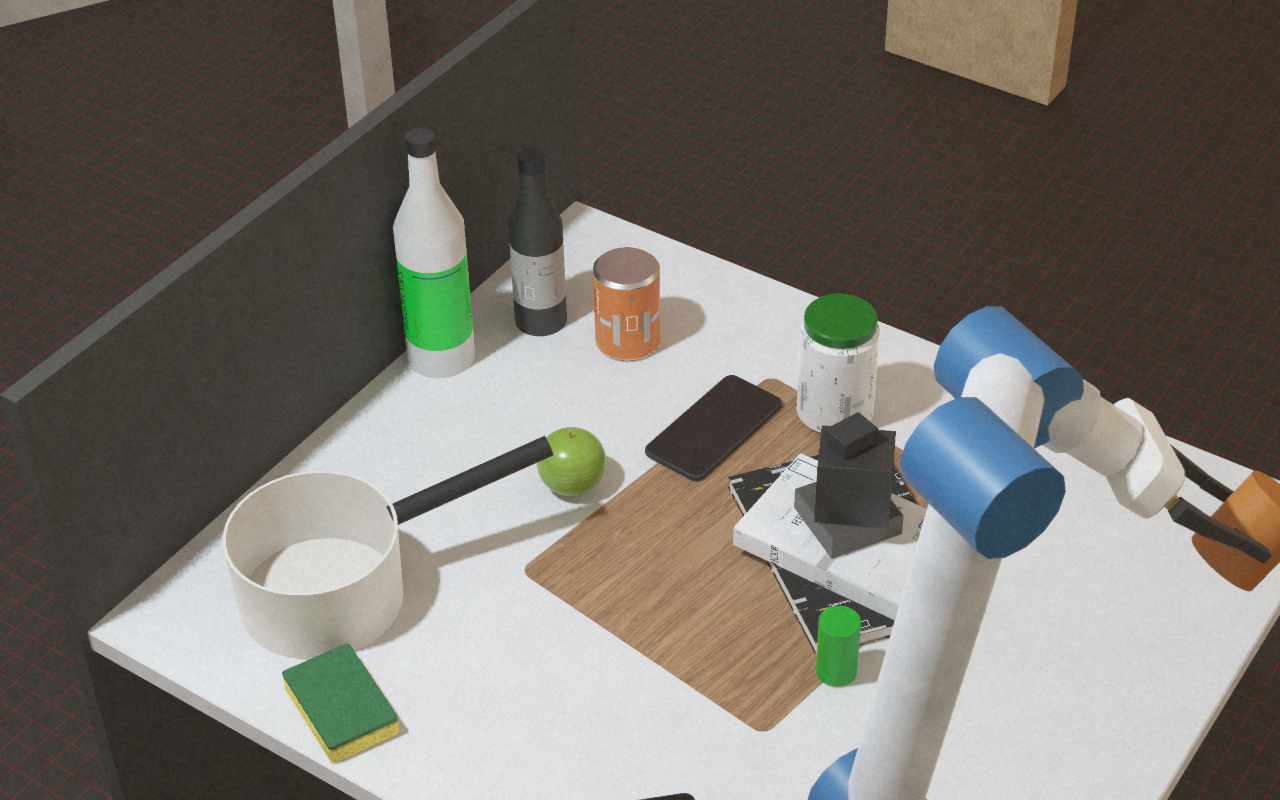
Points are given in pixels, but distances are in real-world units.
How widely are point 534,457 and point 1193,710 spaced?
68.0cm

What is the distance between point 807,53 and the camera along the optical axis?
15.207 feet

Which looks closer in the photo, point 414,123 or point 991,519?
point 991,519

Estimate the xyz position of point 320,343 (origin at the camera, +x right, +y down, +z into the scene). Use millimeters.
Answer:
(-339, -60, 2335)

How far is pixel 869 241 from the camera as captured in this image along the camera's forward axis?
415.5cm

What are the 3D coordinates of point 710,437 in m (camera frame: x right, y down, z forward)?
(0.076, 0.040, 2.358)

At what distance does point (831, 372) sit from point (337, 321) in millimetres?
528

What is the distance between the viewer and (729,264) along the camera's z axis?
2.595 metres

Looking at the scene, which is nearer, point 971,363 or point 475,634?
point 971,363

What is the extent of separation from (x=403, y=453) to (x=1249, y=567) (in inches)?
36.98

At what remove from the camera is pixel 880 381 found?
243.6 cm

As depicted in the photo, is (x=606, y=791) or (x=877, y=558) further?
(x=877, y=558)

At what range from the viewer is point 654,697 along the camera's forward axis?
6.898 feet

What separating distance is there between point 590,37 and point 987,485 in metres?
3.297

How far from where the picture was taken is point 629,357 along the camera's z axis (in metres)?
2.460

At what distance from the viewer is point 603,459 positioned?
228.5cm

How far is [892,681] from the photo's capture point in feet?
5.476
